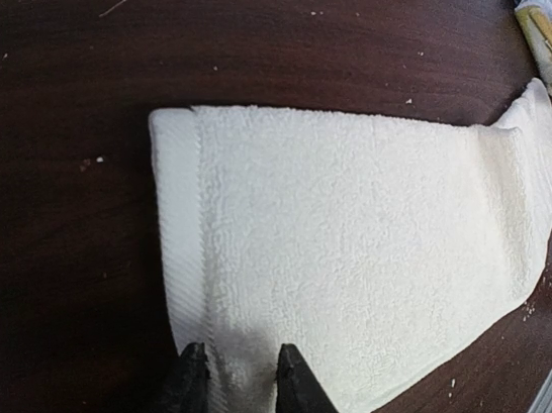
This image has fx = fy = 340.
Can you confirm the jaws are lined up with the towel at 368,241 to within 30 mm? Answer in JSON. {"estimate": false}
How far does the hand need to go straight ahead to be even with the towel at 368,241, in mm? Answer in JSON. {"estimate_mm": 46}
